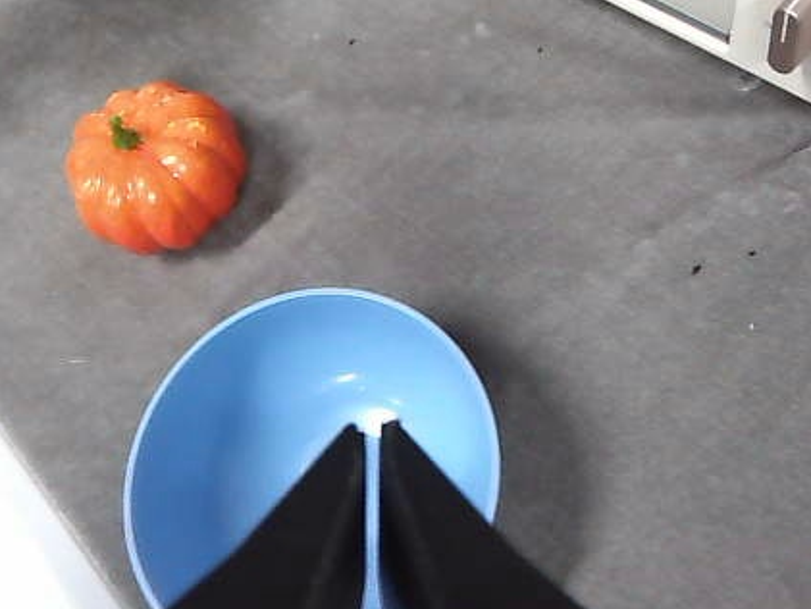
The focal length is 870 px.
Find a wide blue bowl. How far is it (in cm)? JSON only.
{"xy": [307, 361], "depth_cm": 35.9}
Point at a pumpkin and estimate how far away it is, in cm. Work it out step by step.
Location: (156, 158)
Endpoints: (74, 193), (239, 141)
Apparent span = √((239 - 74)² + (193 - 141)²) = 173 px
Actual span ≈ 7.9 cm
Distance = focal length × actual span / apparent span = 870 × 7.9 / 173 = 39.7 cm
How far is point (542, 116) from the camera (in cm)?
41.0
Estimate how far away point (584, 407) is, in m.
0.342
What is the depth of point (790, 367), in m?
0.329
